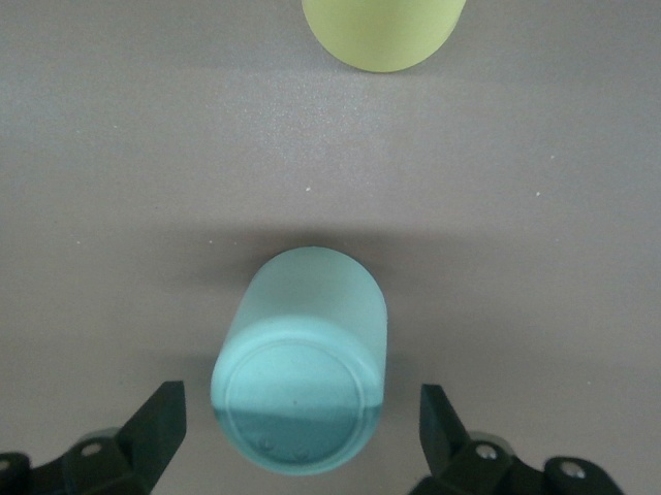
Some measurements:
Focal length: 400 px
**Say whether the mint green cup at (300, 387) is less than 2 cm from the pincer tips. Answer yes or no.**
no

